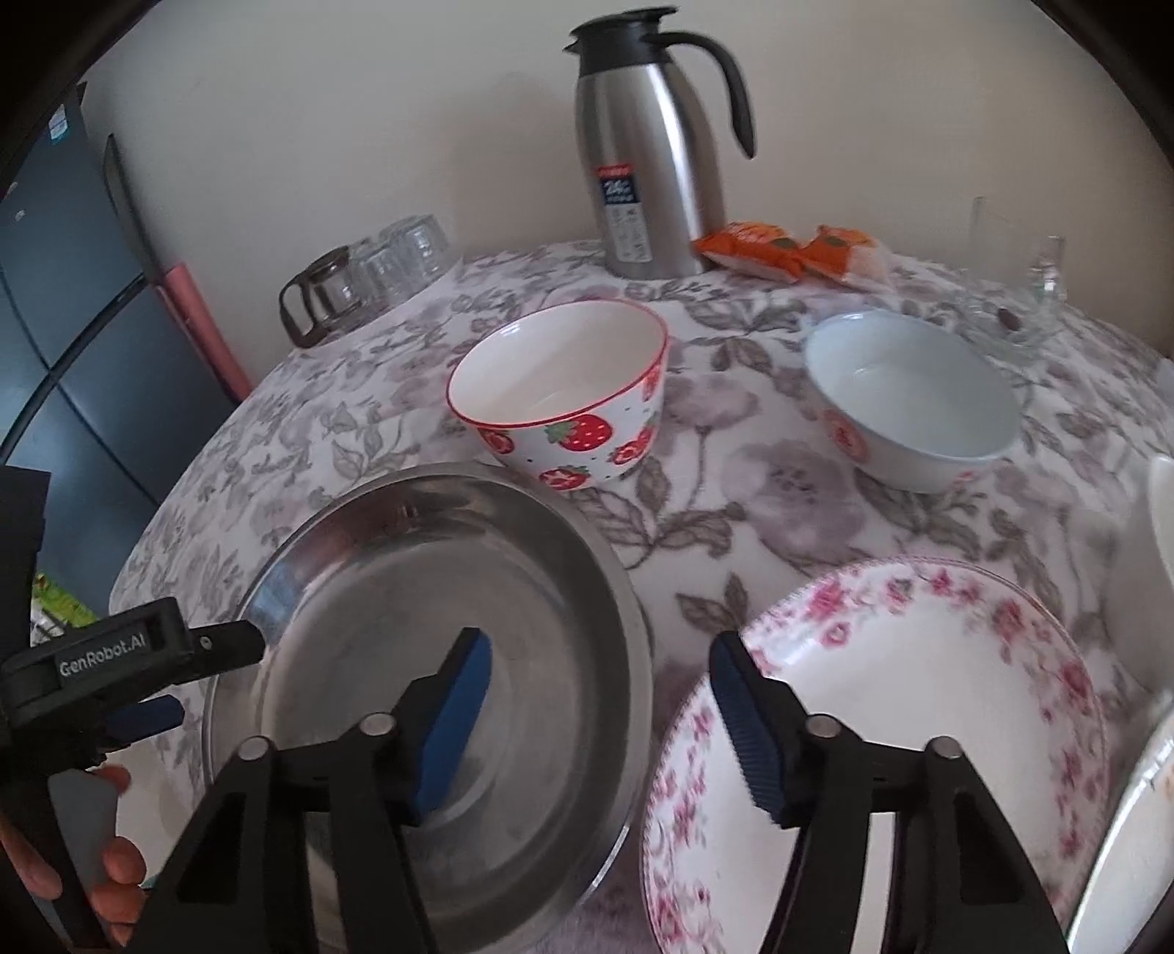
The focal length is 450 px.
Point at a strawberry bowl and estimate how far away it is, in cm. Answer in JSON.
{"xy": [565, 396], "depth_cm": 27.9}
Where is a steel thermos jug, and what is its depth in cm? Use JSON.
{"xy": [646, 147], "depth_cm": 27.8}
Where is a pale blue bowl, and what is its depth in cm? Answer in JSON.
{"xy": [910, 403], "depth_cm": 18.8}
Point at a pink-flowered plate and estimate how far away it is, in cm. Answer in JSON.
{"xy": [902, 726], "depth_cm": 12.0}
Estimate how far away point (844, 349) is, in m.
0.191
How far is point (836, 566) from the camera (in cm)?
16.9
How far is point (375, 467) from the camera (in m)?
0.289
